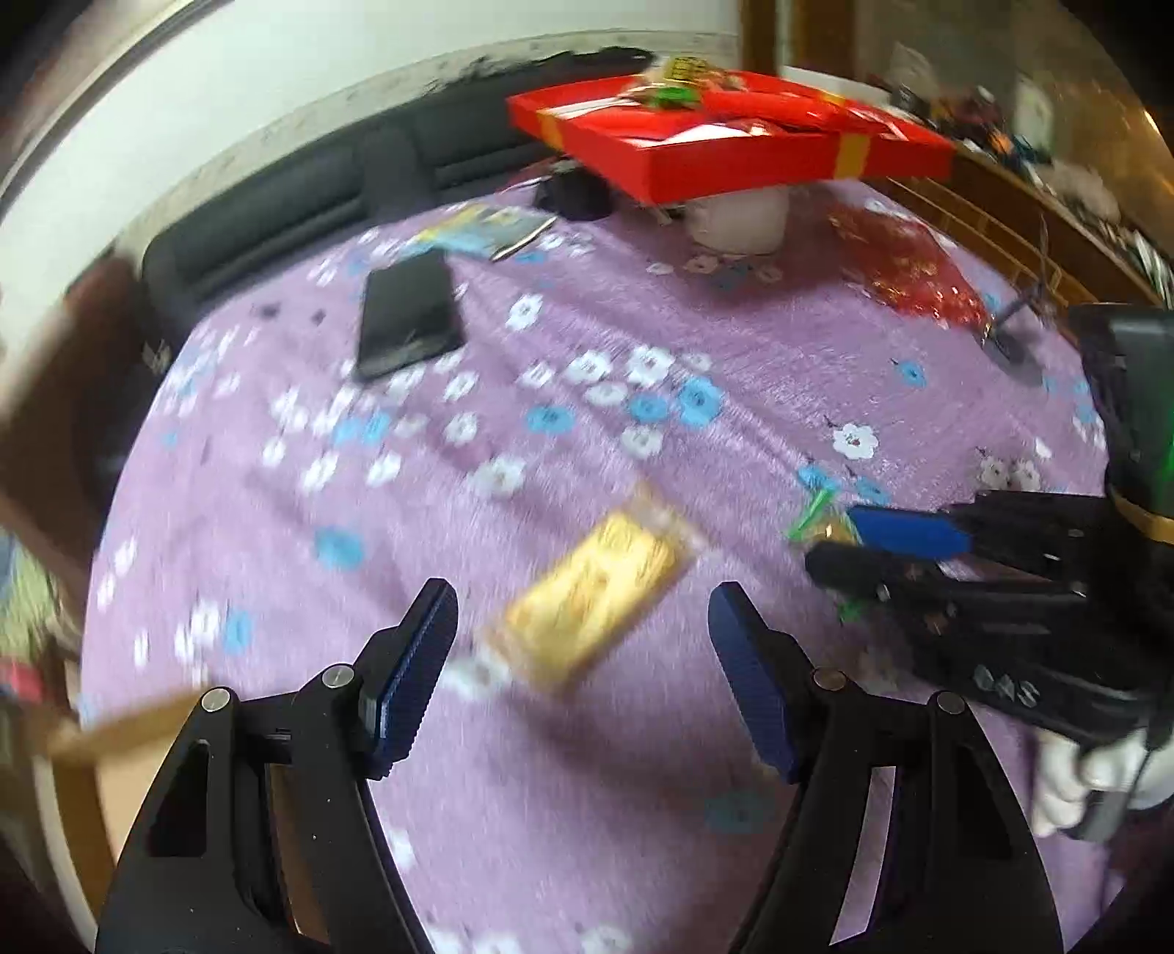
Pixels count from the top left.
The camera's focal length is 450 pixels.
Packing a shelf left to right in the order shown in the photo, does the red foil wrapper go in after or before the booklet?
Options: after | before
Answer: after
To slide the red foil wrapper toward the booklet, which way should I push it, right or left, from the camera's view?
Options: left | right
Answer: left
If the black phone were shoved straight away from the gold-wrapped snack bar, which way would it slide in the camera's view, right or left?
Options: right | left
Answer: left
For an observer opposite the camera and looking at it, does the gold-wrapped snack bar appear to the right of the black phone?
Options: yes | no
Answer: no
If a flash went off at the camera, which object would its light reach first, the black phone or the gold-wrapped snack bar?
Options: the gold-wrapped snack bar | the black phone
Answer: the gold-wrapped snack bar
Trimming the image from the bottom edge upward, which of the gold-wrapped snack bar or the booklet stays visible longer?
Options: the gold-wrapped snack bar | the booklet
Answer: the booklet
